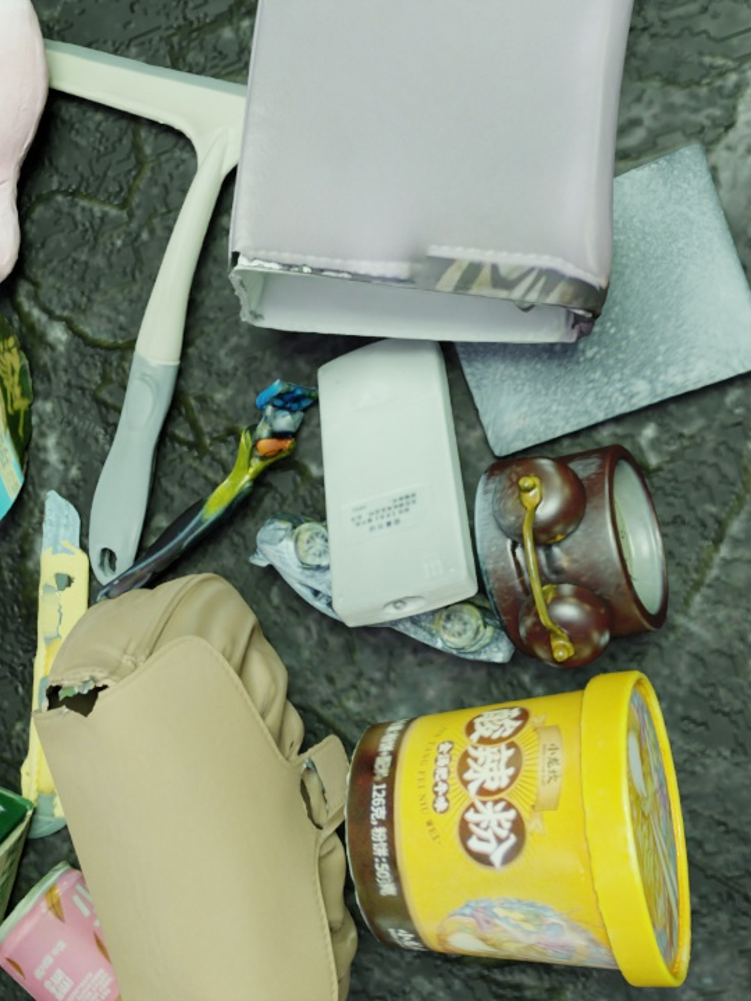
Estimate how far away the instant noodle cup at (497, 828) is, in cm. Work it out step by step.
Opposite edges: (347, 828), (685, 828)
Physical size across the line of sight ≈ 13.7 cm
Size in pixels = 685 - 347 = 338 px
Focal length ≈ 1280 px
Distance from the camera = focal length * physical size / size in pixels = 1280 * 13.7 / 338 = 51.9 cm
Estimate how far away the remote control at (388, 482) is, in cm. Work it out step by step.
Opposite edges: (372, 343), (408, 617)
Physical size across the line of sight ≈ 11.5 cm
Size in pixels = sqrt((408 - 372)^2 + (617 - 343)^2) = 276 px
Distance from the camera = focal length * physical size / size in pixels = 1280 * 11.5 / 276 = 53.3 cm
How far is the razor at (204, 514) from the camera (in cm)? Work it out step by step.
Opposite edges: (291, 383), (115, 597)
Physical size across the line of sight ≈ 12.5 cm
Size in pixels = sqrt((291 - 115)^2 + (597 - 383)^2) = 277 px
Distance from the camera = focal length * physical size / size in pixels = 1280 * 12.5 / 277 = 57.8 cm
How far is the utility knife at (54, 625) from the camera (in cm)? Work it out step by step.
Opposite edges: (69, 502), (41, 837)
Physical size across the line of sight ≈ 16.7 cm
Size in pixels = sqrt((69 - 41)^2 + (837 - 502)^2) = 336 px
Distance from the camera = focal length * physical size / size in pixels = 1280 * 16.7 / 336 = 63.6 cm
